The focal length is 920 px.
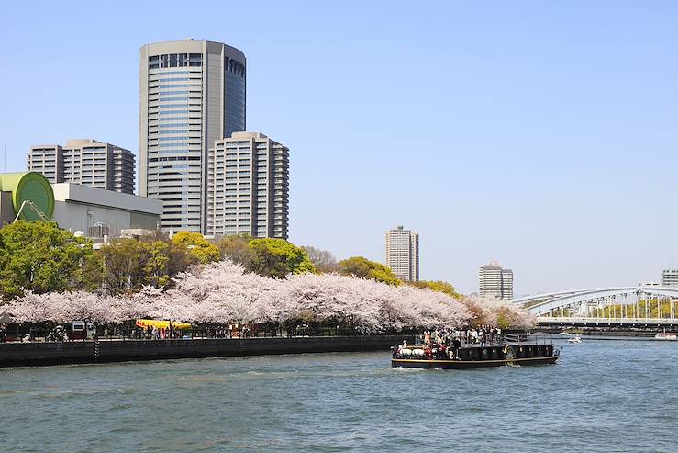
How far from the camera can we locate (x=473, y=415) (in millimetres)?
46125

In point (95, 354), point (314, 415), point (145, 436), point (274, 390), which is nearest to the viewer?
point (145, 436)

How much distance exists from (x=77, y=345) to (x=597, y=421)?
40203 mm

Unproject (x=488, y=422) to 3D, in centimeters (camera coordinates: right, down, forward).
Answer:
(717, 937, 4409)

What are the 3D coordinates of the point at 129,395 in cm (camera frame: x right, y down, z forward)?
(-1121, 905, 4928)

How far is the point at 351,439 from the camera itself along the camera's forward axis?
1503 inches

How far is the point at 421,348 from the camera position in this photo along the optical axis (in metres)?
71.9

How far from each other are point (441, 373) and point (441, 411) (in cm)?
2143

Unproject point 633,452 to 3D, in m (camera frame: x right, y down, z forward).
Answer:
(11.65, 8.93, 36.38)

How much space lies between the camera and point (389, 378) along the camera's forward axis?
63.6 m

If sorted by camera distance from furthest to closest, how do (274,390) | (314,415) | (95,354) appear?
1. (95,354)
2. (274,390)
3. (314,415)

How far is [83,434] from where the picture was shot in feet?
123

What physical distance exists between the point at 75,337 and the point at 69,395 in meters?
25.7

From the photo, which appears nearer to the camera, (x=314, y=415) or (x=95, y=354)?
(x=314, y=415)

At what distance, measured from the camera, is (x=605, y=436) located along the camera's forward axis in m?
40.1

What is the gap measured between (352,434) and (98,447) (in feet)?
35.4

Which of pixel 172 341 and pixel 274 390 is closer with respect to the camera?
pixel 274 390

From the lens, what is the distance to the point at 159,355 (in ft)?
249

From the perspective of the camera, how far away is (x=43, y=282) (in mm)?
79438

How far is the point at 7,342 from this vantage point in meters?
66.9

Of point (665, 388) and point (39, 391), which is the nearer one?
point (39, 391)

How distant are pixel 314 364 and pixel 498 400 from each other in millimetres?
26382

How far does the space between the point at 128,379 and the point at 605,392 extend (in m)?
29.9
